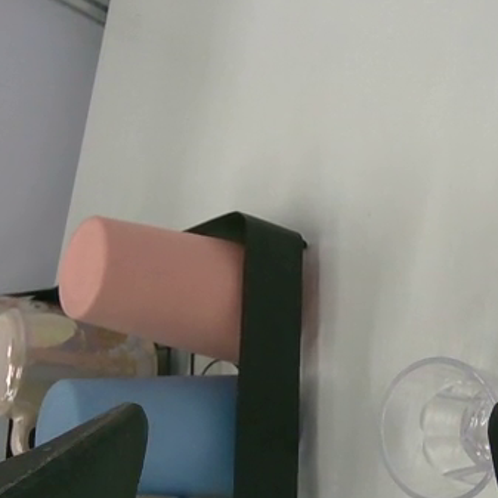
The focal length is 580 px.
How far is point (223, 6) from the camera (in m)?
0.55
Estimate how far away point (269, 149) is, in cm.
47.1
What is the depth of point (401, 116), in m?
0.38
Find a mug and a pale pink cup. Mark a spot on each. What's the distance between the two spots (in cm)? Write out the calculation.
Mug: pixel (33, 349), depth ≈ 42.8 cm
Pale pink cup: pixel (161, 285), depth ≈ 32.9 cm
Difference across the image ≈ 13.1 cm
Depth difference = 42.8 - 32.9 = 9.9 cm
Straight-line distance = sqrt(difference across the image^2 + depth difference^2) = sqrt(13.1^2 + 9.9^2) = 16.4 cm
